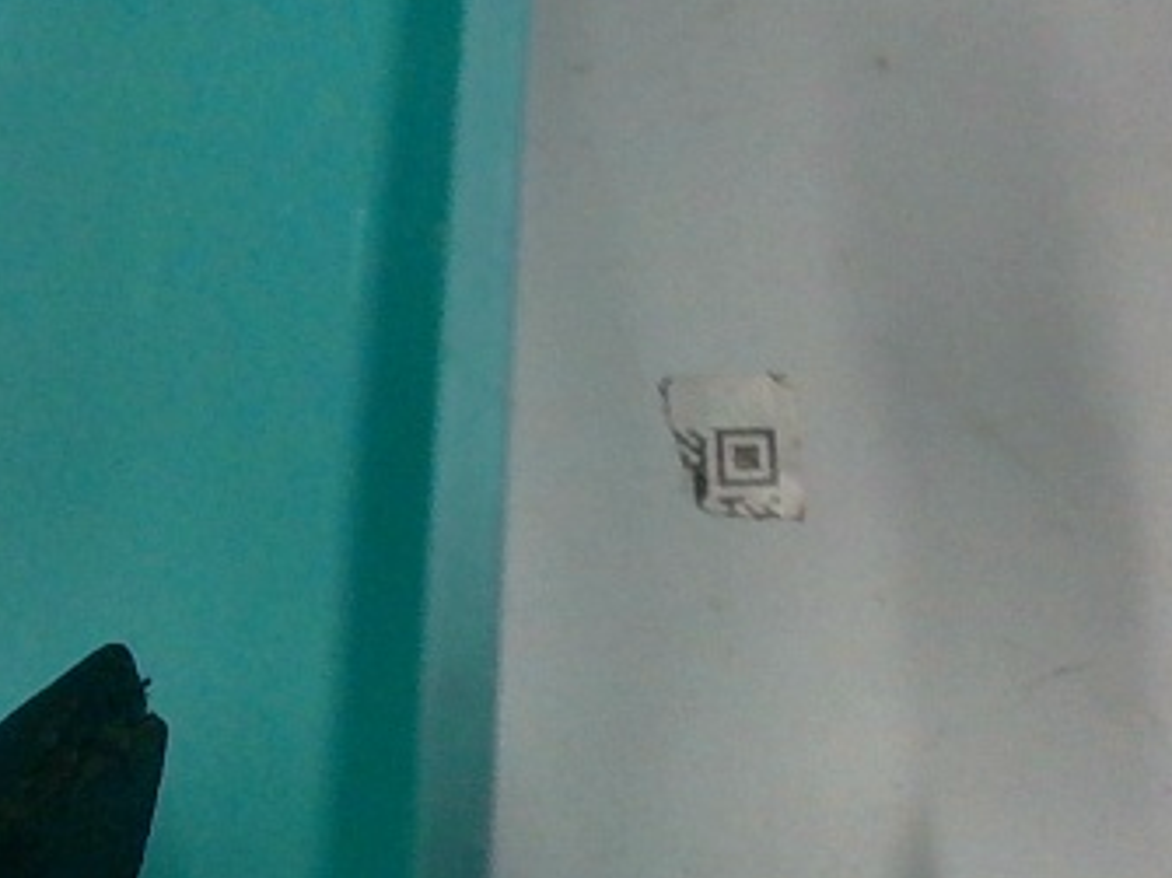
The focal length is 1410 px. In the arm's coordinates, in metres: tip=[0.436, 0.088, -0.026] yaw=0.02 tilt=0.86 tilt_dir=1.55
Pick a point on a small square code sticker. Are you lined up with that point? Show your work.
Small square code sticker: pixel (732, 449)
Going straight down, the gripper lands at: (666, 762)
Error right in the picture: about 0.009 m
Error up in the picture: about 0.039 m
Picture right, in the arm's axes = (cos(yaw), sin(yaw)) = (cos(0.02), sin(0.02)) = (1.000, 0.020)
Picture up, in the arm's axes = (-sin(yaw), cos(yaw)) = (-0.020, 1.000)
Move = error right * picture right + error up * picture up = 0.009 * (1.000, 0.020) + 0.039 * (-0.020, 1.000) = (0.008, 0.039) m
New position = tip + move = (0.436, 0.088) + (0.008, 0.039) = (0.444, 0.127) m
Distance to move = sqrt(0.008^2 + 0.039^2) = 0.040 m
Lined up (within 0.02 m)? 0.040 >= 0.02, so no
